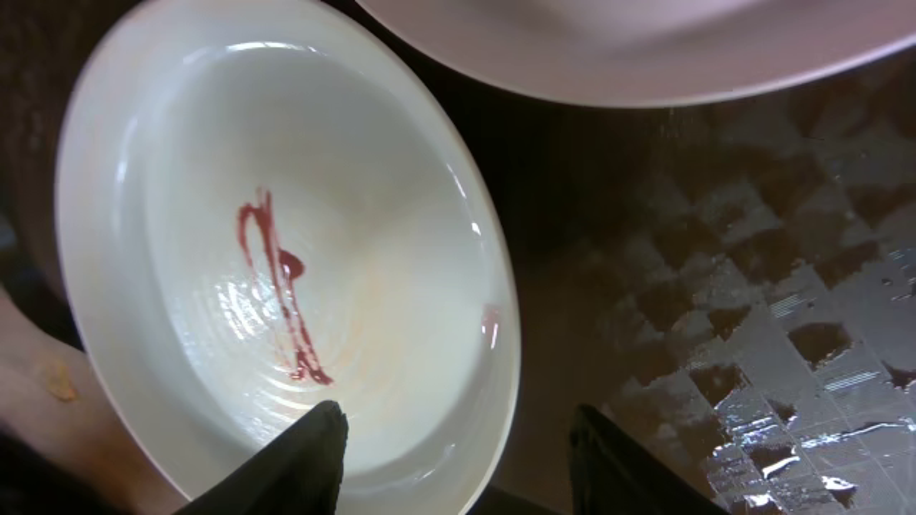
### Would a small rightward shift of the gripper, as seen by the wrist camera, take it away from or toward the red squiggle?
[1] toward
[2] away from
[2] away from

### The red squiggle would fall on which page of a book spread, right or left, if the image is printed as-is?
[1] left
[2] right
[1] left

